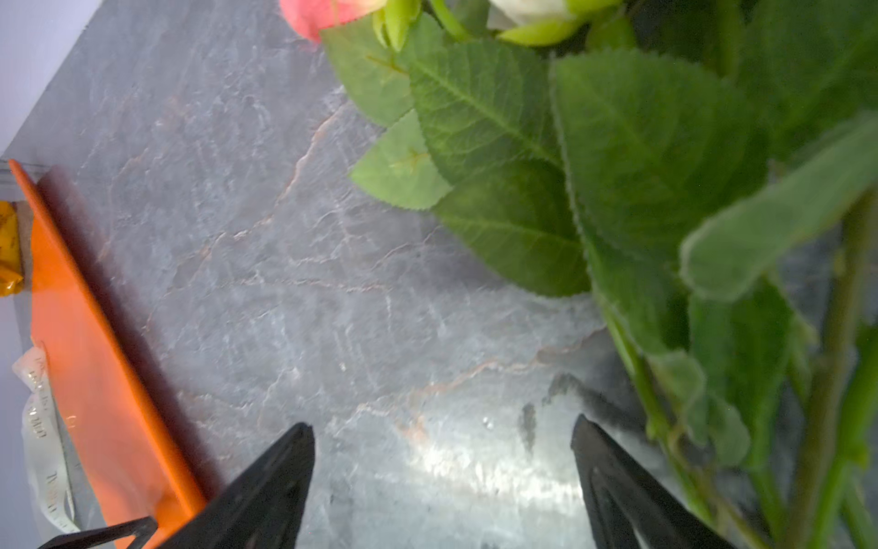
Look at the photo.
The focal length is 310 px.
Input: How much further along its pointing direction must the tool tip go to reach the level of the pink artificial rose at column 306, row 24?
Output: 8.3 centimeters
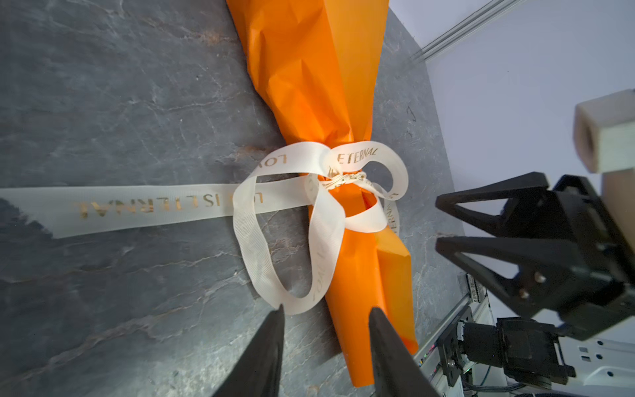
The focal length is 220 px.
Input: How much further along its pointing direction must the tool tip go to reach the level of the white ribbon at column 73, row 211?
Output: 4.4 centimeters
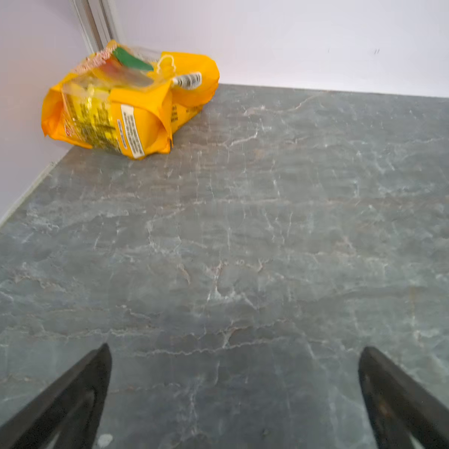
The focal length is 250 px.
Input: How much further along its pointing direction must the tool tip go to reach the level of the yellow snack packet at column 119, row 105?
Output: 19.1 centimeters
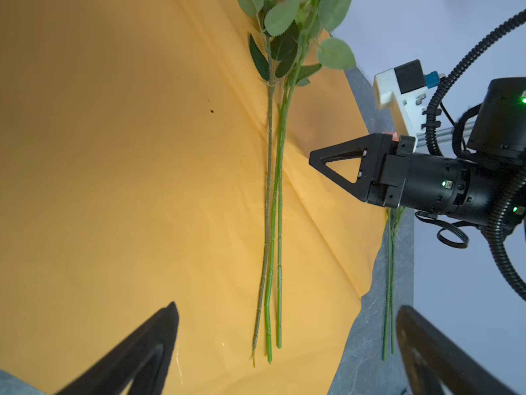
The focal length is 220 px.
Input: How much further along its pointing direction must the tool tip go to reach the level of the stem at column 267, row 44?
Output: 28.1 centimeters
